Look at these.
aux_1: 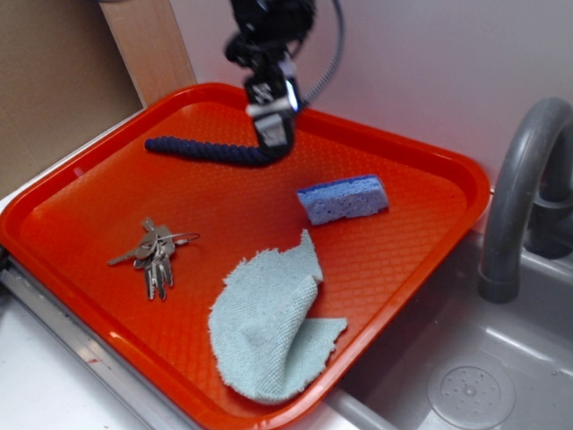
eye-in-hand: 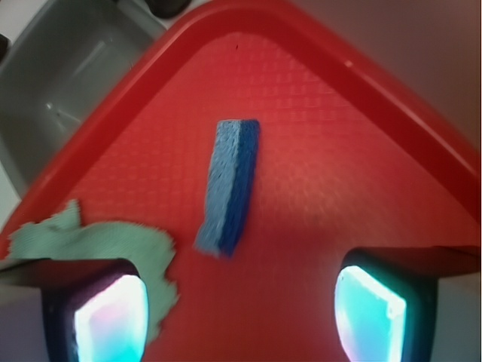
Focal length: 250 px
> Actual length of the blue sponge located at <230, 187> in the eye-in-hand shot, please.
8.9 centimeters
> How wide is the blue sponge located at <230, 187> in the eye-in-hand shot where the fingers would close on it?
3.0 centimeters
